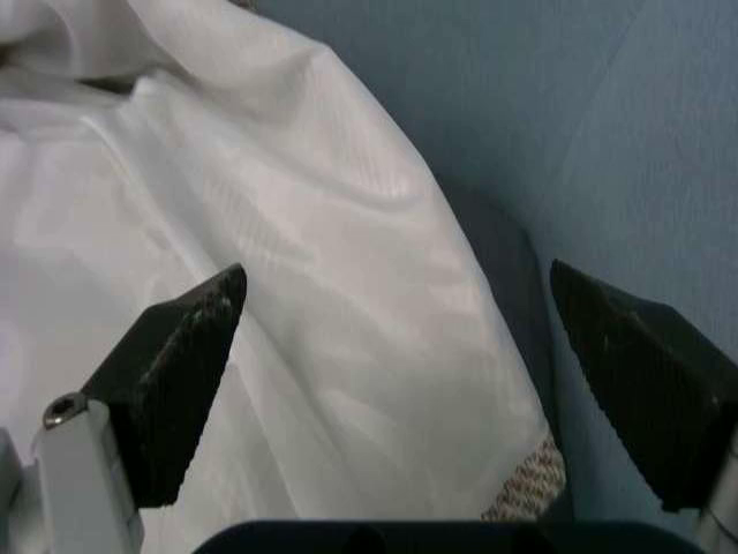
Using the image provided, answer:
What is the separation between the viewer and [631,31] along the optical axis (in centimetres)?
20.1

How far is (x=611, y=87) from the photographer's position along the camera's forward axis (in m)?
0.220

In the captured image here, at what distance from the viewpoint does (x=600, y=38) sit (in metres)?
0.213

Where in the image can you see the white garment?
[265, 231]
